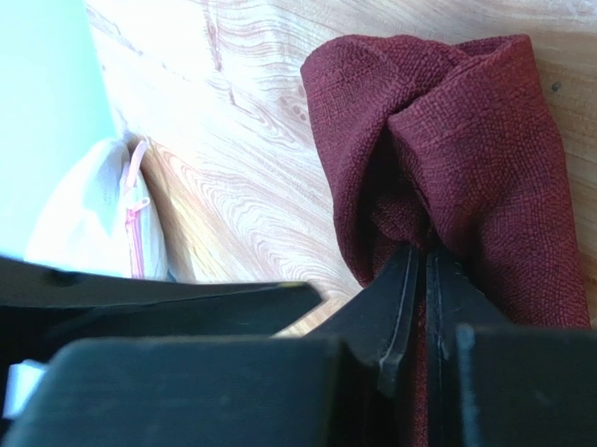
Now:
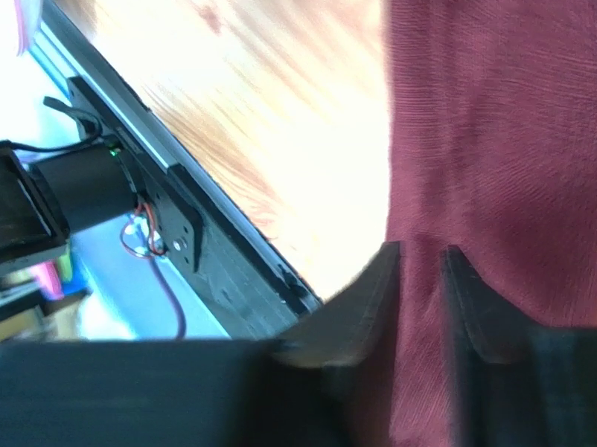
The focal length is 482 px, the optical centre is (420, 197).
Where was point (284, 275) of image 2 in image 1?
out of view
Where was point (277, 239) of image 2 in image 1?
out of view
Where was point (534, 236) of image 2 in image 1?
moved
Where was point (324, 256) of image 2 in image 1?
out of view
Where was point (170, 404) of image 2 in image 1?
on the gripper
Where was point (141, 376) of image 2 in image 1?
on the gripper
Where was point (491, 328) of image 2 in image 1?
on the gripper
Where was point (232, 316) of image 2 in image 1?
out of view
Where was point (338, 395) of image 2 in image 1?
on the gripper
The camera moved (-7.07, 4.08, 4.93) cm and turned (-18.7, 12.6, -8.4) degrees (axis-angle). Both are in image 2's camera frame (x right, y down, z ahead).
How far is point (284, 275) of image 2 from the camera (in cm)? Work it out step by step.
Same point in image 1: out of view, so can't triangulate
Depth by eye ≈ 32.2 cm
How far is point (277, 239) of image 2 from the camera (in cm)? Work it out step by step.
Same point in image 1: out of view, so can't triangulate
Depth by eye ≈ 29.6 cm
